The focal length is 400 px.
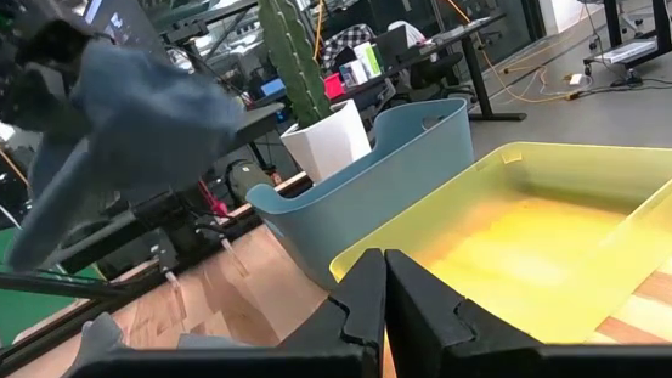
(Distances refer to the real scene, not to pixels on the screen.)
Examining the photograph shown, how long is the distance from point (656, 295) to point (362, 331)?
30.8cm

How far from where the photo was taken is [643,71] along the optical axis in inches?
119.59

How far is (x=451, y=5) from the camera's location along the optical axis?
401.1 centimetres

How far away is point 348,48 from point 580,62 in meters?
2.412

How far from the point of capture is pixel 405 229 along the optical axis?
0.395 meters

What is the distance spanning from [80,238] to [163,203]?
50.7cm

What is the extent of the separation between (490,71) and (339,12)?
6.740 ft

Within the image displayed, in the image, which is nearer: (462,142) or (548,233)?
(548,233)

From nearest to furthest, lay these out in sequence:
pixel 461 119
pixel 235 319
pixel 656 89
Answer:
1. pixel 461 119
2. pixel 235 319
3. pixel 656 89

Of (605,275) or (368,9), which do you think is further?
(368,9)

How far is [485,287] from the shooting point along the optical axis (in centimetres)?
34.9

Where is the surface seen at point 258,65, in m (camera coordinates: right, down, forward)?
(-0.717, -1.150, 3.707)

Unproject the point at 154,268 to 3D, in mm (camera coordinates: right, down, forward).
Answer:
(-347, 152, 762)

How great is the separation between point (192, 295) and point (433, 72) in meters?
3.993

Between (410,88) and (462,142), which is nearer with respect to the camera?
(462,142)

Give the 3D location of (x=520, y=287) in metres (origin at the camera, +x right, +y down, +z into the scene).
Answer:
(0.159, 0.085, 0.330)

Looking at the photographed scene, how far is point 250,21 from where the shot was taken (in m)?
3.858

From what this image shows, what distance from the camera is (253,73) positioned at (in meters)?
3.594

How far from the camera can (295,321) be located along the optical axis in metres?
0.429

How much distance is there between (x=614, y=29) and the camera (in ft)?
11.141

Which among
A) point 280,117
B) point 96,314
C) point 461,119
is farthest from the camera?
point 280,117

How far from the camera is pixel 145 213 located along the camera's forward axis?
691 mm

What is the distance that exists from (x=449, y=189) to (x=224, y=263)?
42.3 cm
